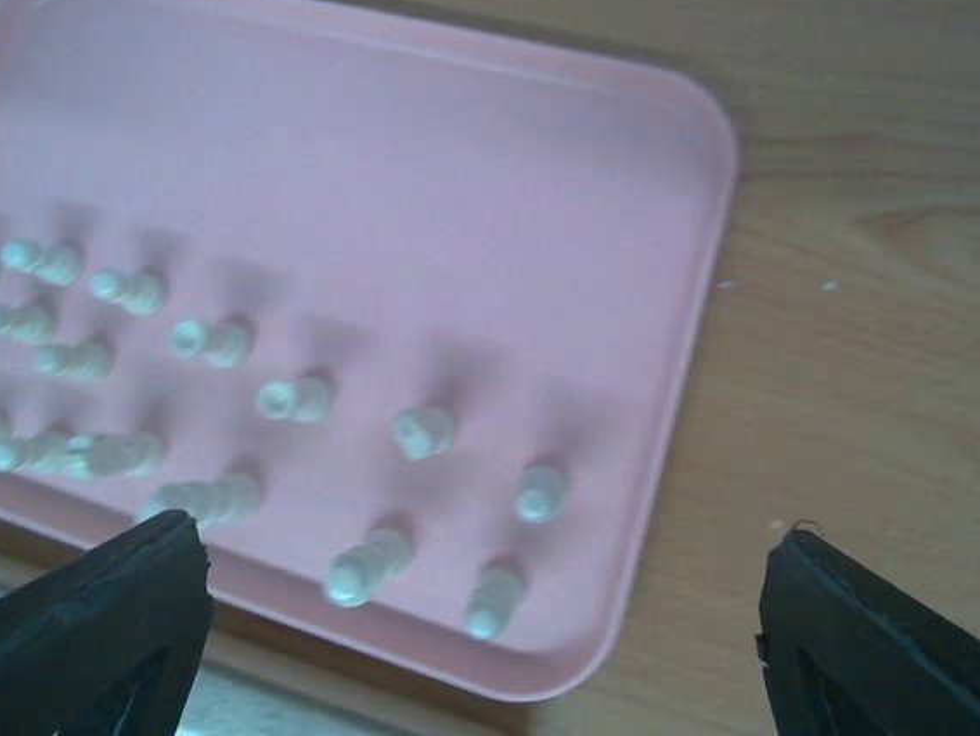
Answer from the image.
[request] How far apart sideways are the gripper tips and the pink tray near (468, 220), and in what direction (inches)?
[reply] 0.4 inches to the left
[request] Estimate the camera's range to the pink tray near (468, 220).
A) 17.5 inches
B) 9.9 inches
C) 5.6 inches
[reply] B
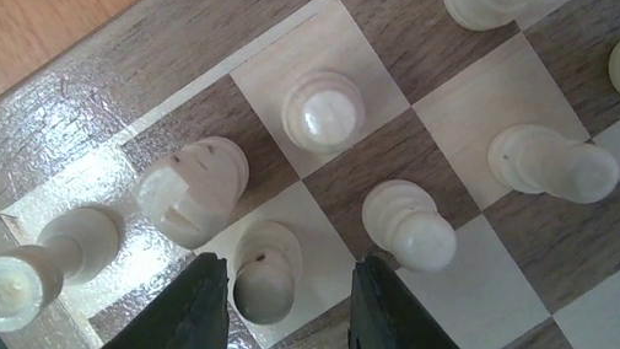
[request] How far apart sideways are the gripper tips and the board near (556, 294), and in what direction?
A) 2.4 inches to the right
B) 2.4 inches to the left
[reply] A
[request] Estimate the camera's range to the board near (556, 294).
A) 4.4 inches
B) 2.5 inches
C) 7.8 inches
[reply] A
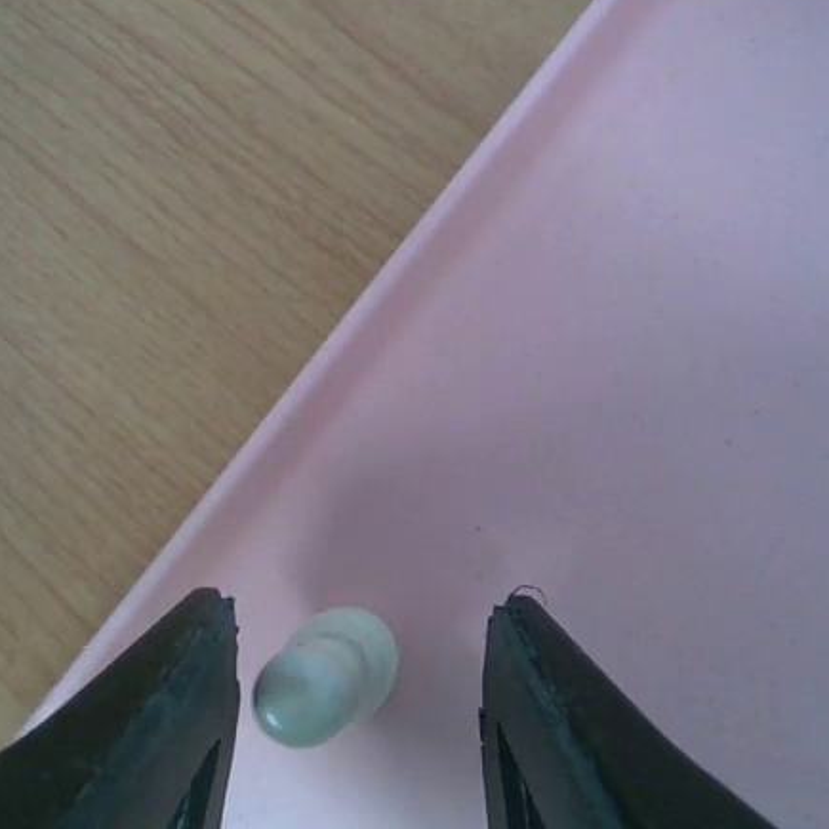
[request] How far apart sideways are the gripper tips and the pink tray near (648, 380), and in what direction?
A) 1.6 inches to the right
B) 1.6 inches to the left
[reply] A
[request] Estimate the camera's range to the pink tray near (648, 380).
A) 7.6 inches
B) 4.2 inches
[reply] B
